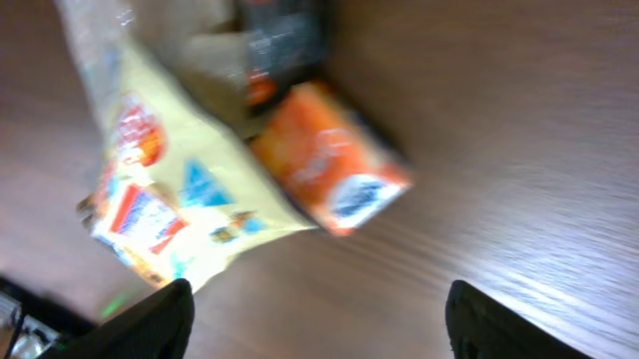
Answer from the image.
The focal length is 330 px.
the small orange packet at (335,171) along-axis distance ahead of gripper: 8.3 cm.
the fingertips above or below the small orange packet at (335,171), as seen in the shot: Below.
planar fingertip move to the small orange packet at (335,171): 1.0 cm right and 0.5 cm up.
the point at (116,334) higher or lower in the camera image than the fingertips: Lower.
